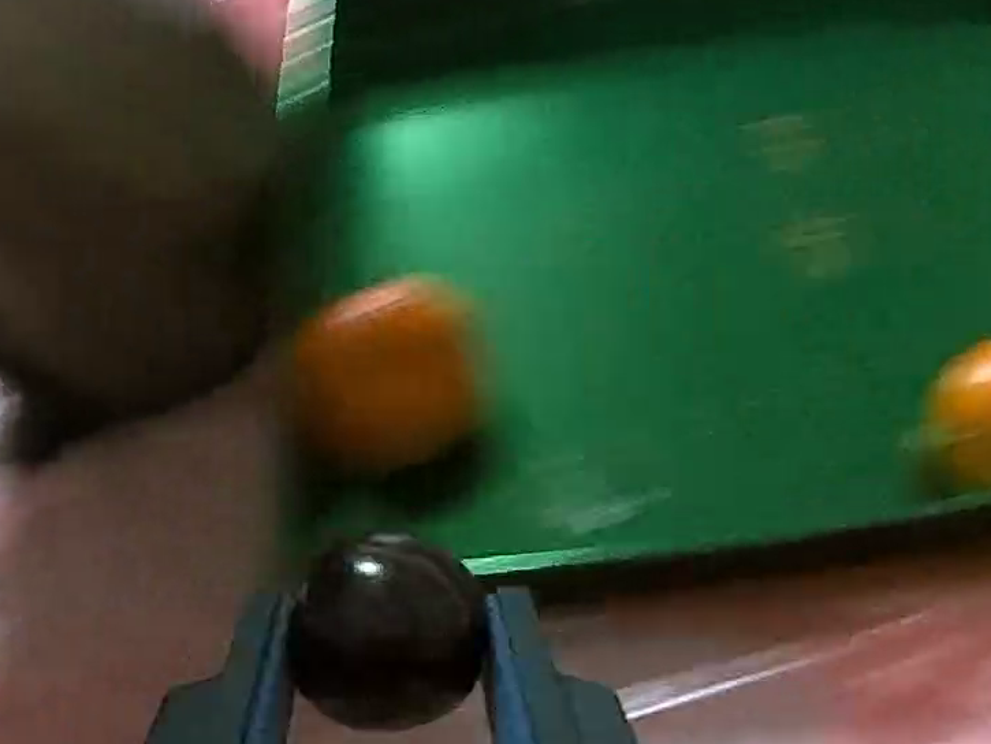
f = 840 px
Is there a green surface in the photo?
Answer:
Yes, a large green surface fills much of the photo.
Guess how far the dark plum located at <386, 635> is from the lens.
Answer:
Its depth is about 106mm.
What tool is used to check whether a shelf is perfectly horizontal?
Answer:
A spirit level
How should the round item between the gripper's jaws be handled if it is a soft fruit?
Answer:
Hold it with light, even pressure so it doesn't get bruised or dropped.
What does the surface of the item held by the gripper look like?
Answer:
It looks smooth and shiny, with a small bright highlight near the top.
